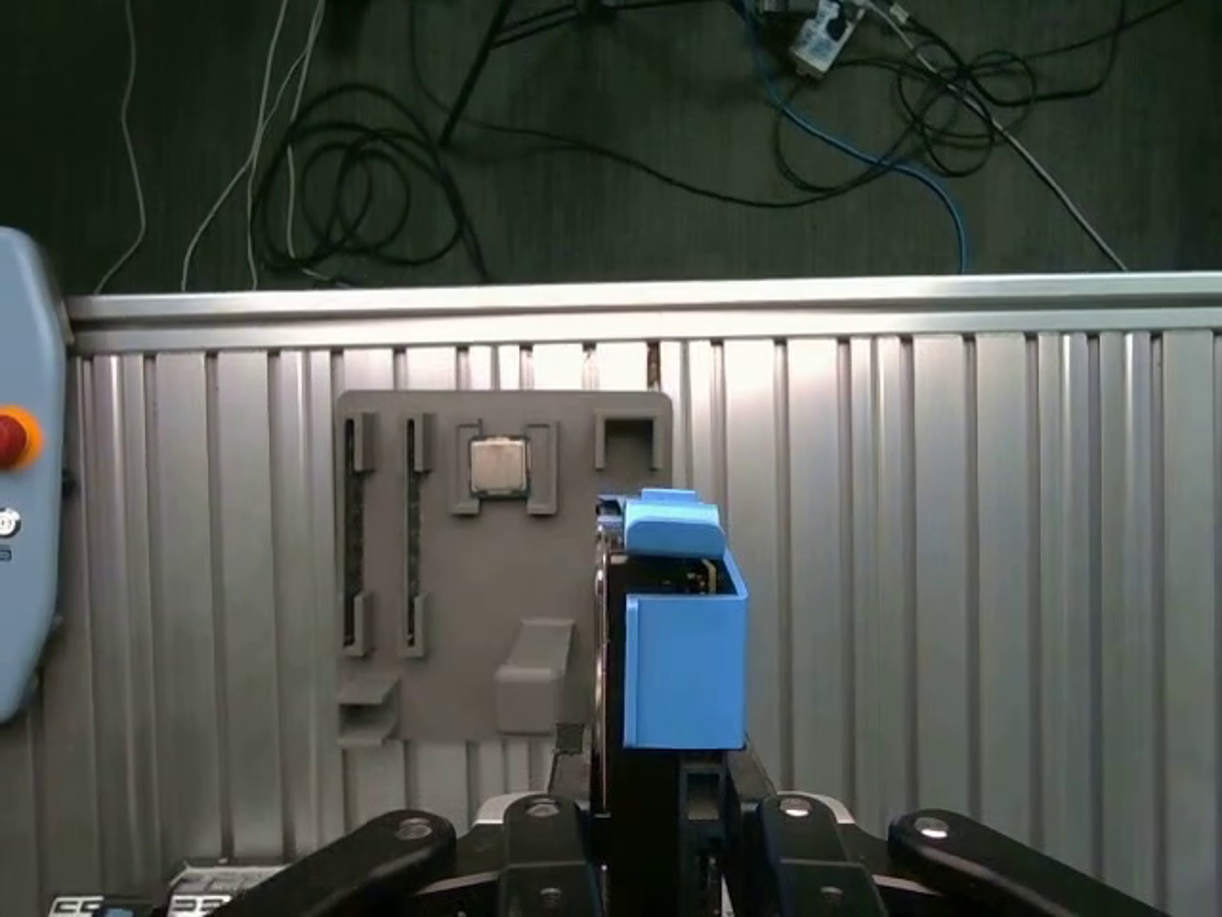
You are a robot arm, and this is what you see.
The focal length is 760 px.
[request] If a photographer sorted just the small chip at [501, 465] and the disk into near and far layers, would the disk go in the foreground or the background?
[reply] The foreground.
[request] With a gradient filter shading the upper part of the frame, which of the disk or the small chip at [501, 465] receives heavier shading?
[reply] The small chip.
[request] Which direction should the small chip at [501, 465] be pushed, away from the camera or toward the camera, so it ends up the same distance from the lens as the disk?
[reply] Toward the camera.
[request] If pixels are streamed from the bottom row upward, does the small chip at [501, 465] arrive before the disk?
[reply] No.
